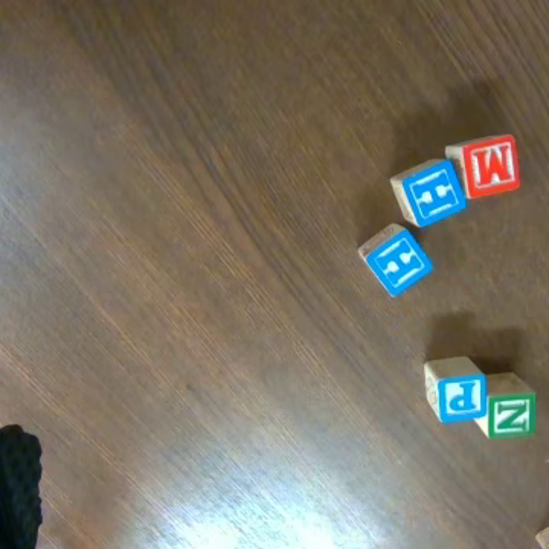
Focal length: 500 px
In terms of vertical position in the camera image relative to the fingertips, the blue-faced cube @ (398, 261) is further up.
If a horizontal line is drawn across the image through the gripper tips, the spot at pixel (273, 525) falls below it.
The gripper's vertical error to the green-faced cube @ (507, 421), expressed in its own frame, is 150 mm down.
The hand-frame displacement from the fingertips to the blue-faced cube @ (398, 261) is 68 mm right, 48 mm down and 194 mm forward.
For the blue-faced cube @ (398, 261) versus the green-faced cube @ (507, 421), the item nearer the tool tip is the blue-faced cube.
